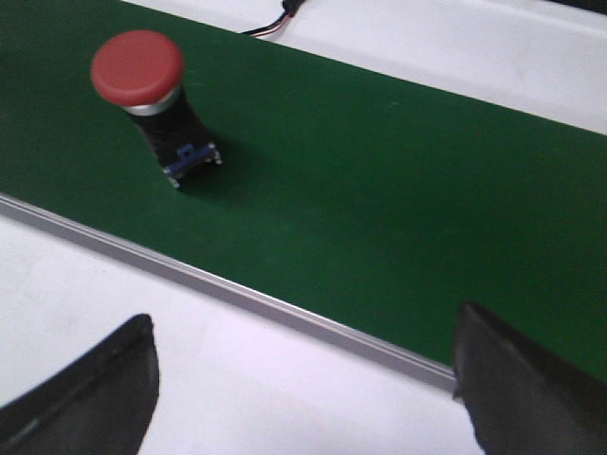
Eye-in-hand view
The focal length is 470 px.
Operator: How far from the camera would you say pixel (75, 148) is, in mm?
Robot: Depth: 265 mm.
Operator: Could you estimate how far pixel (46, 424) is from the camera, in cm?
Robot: I'd say 7.0 cm.
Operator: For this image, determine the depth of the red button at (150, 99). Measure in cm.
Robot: Around 18.4 cm.
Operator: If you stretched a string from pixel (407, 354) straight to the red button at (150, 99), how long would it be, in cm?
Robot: It's about 15.8 cm.
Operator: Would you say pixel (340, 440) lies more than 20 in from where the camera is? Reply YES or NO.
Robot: NO.
